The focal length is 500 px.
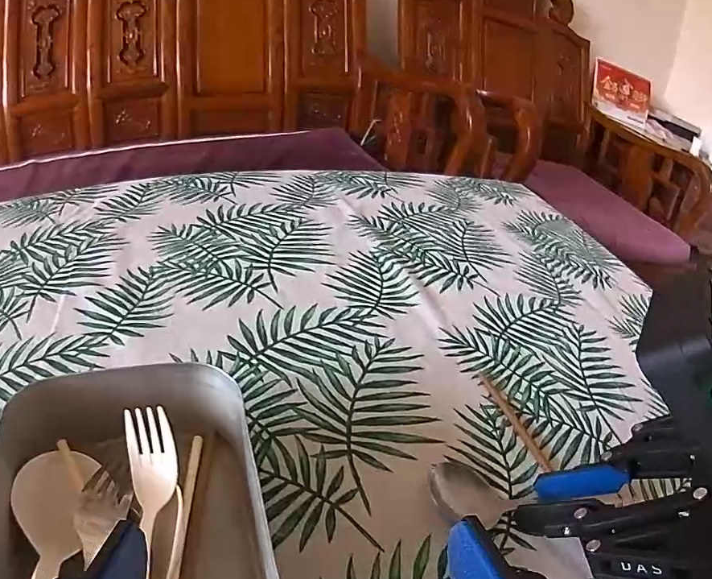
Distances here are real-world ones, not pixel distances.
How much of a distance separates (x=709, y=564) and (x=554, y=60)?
63.43 inches

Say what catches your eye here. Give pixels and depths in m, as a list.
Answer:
- grey rectangular bin [35, 430]: 0.201 m
- tablecloth [301, 269]: 0.433 m
- cream fork [150, 470]: 0.200 m
- brown chopstick [518, 422]: 0.312 m
- metal spoon [454, 486]: 0.254 m
- cream spoon [43, 494]: 0.182 m

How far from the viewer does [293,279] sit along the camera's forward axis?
41.5 cm

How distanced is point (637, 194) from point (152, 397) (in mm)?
1469

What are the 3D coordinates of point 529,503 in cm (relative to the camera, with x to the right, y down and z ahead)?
(9.8, 11.1, 24.0)

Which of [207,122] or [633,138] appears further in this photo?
[633,138]

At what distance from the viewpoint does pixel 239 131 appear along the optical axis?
118.4 cm

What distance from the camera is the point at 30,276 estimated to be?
0.38 m

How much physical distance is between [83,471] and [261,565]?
0.330ft

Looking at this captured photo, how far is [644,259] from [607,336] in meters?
0.74

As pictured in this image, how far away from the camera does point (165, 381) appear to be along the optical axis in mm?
232

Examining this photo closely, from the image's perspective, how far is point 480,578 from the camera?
0.300ft

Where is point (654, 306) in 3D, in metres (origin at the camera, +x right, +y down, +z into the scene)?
(0.117, 0.000, 0.169)

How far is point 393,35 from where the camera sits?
1272 millimetres

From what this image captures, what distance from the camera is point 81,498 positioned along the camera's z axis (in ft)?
0.61

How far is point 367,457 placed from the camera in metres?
0.27

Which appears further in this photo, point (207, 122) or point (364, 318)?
point (207, 122)

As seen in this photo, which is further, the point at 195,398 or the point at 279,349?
the point at 279,349
